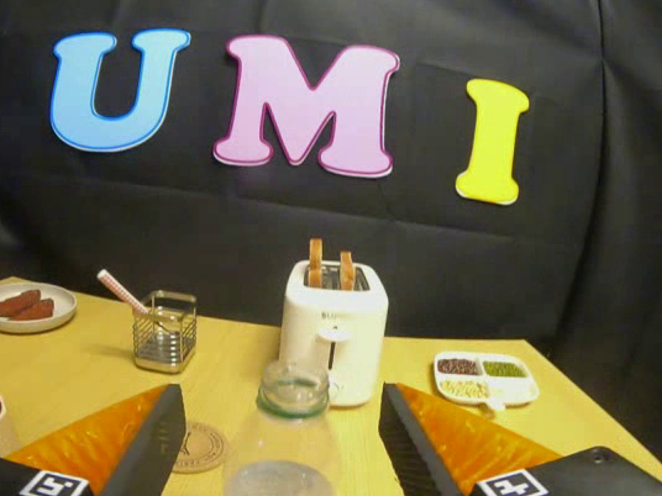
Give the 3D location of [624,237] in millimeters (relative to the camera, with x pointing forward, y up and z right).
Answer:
(758, 18, 684)

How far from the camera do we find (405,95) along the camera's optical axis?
74.7 centimetres

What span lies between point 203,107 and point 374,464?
2.417 feet

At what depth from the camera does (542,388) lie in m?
0.52

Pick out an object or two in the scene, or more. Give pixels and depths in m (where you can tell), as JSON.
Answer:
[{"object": "plate", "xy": [22, 309], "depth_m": 0.543}, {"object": "white toaster", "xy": [336, 330], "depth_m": 0.437}, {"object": "wire holder", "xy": [164, 332]}, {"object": "white divided tray", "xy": [486, 376], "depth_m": 0.532}]

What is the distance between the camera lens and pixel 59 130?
0.70m

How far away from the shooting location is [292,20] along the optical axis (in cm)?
70.4

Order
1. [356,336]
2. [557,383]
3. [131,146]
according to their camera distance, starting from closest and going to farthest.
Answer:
1. [356,336]
2. [557,383]
3. [131,146]

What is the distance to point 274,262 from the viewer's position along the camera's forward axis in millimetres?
780

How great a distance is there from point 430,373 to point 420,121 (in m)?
0.54

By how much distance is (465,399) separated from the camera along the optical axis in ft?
1.56

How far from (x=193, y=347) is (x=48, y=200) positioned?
0.54 metres

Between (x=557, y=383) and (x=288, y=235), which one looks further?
(x=288, y=235)

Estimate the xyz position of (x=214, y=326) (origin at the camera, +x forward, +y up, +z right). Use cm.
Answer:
(66.9, -15.8, -19.9)

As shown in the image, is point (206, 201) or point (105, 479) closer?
point (105, 479)

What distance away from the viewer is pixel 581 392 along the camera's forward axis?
49.3cm

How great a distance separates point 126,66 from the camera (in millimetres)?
692

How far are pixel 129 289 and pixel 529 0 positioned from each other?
123.0cm
